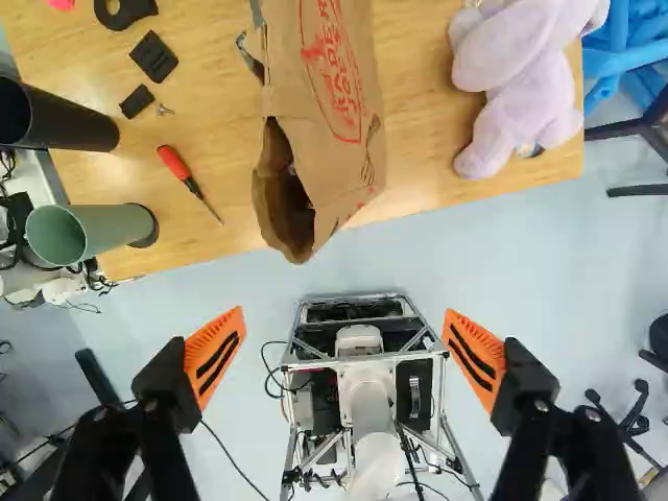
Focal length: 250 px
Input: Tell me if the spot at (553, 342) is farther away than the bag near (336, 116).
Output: yes
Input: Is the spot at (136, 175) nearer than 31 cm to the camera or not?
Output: no
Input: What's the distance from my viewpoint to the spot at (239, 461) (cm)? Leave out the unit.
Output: 164
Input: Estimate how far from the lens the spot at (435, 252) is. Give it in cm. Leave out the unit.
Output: 129
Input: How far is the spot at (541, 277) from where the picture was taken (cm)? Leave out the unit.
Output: 136
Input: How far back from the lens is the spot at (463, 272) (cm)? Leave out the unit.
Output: 133
